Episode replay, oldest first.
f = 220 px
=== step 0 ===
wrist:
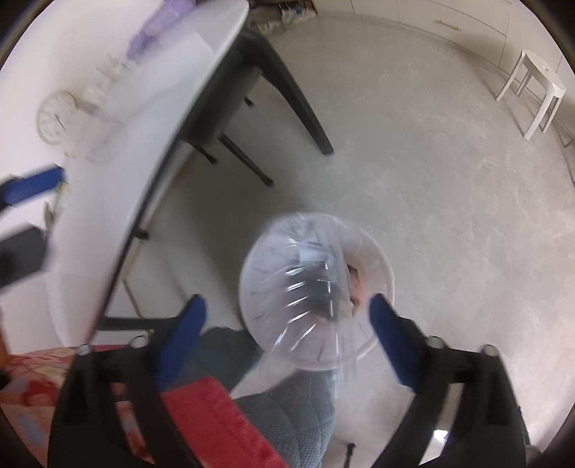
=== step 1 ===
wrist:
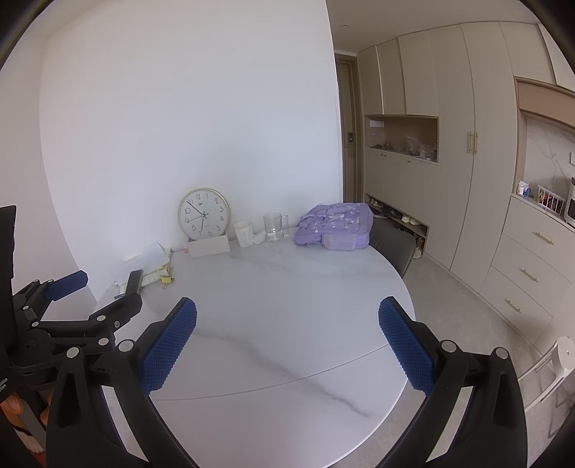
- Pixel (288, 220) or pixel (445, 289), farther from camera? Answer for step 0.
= pixel (445, 289)
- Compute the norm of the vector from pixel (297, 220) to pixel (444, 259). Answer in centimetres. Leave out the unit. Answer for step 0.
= 67
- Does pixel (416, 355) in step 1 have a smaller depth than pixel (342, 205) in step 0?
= Yes.
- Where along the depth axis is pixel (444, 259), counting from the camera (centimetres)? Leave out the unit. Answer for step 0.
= 68
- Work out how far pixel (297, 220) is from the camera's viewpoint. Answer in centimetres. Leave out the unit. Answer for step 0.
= 37
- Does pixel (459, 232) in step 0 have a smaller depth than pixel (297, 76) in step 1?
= Yes.
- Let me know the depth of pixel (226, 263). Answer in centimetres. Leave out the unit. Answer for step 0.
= 102
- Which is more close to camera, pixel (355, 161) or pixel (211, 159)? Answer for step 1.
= pixel (211, 159)
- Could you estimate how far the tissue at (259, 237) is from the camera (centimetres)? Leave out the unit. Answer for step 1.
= 105
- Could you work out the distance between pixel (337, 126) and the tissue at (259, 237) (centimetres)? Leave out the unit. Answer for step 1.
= 69
